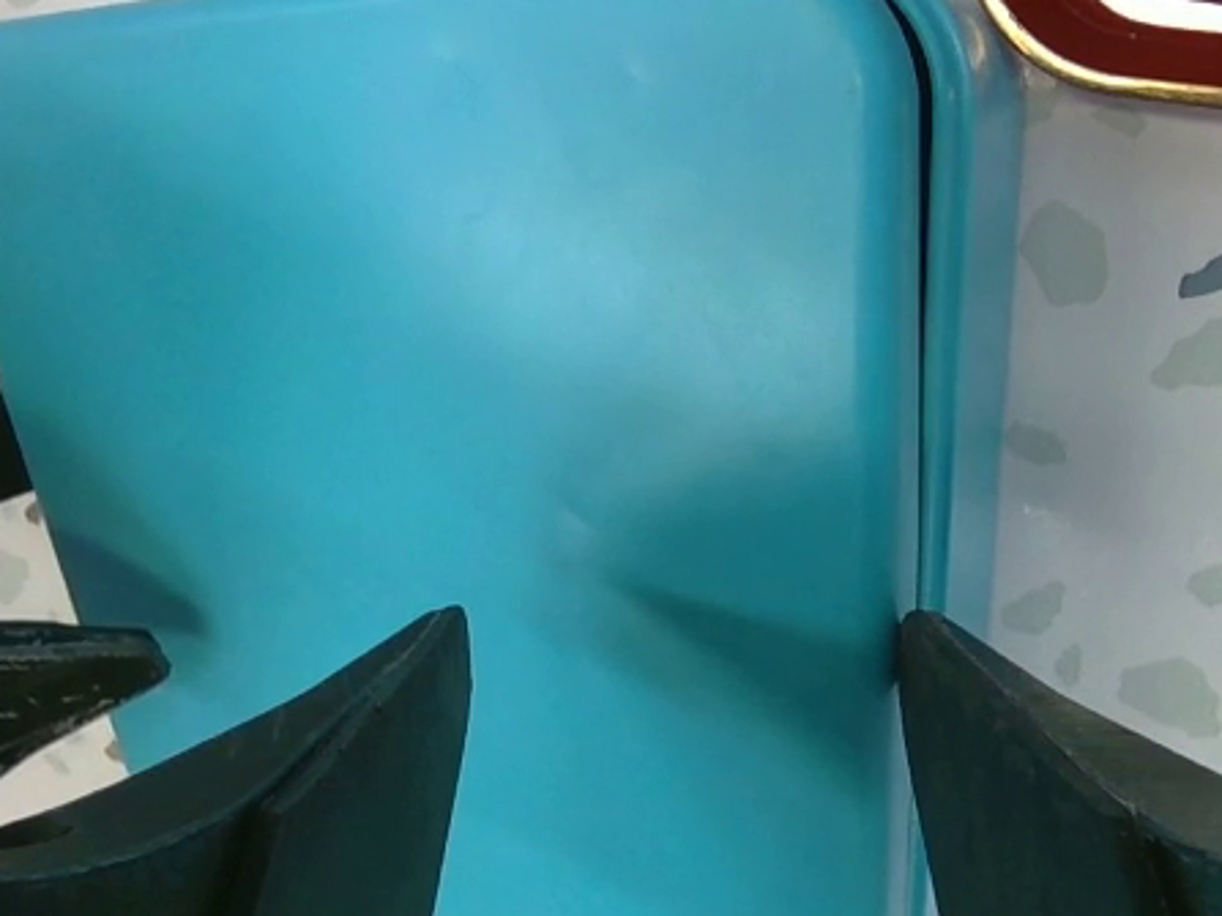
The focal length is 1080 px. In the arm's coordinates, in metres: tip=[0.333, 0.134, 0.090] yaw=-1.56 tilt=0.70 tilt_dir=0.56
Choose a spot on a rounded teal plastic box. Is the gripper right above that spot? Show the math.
Rounded teal plastic box: at (556, 288)
Where the gripper would land: (699, 622)
Gap right in the image ≈ -0.019 m
Gap up in the image ≈ 0.047 m
Image right, in the arm's axes = (cos(yaw), sin(yaw)) = (cos(-1.56), sin(-1.56)) = (0.011, -1.000)
Image up, in the arm's axes = (-sin(yaw), cos(yaw)) = (1.000, 0.011)
Move = gap right * image right + gap up * image up = -0.019 * (0.011, -1.000) + 0.047 * (1.000, 0.011) = (0.047, 0.020) m
Target = tip + move = (0.333, 0.134) + (0.047, 0.020) = (0.380, 0.154) m
Distance to move = sqrt(0.047^2 + 0.020^2) = 0.051 m
Lined up (within 0.02 m)? 0.051 >= 0.02, so no
